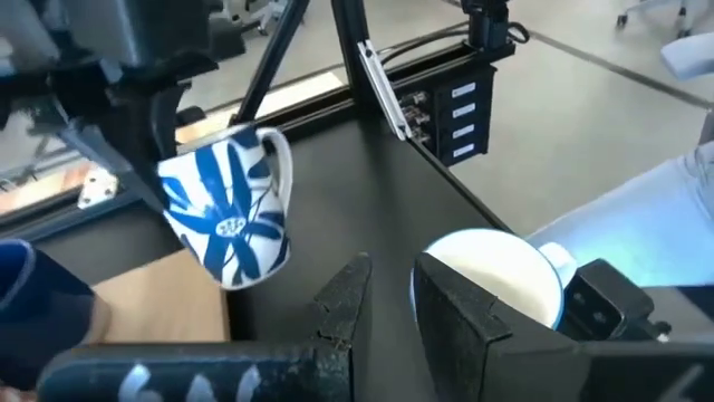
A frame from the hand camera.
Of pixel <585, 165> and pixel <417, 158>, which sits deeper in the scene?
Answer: pixel <585, 165>
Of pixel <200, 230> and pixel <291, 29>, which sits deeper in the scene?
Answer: pixel <291, 29>
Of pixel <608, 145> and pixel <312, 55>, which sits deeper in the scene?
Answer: pixel <312, 55>
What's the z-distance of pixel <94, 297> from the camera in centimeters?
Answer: Depth: 31.0 centimetres.
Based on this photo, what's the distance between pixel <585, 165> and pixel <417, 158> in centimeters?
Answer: It comes to 142.4 centimetres.
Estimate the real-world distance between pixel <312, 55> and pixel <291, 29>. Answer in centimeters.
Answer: The distance is about 266.3 centimetres.
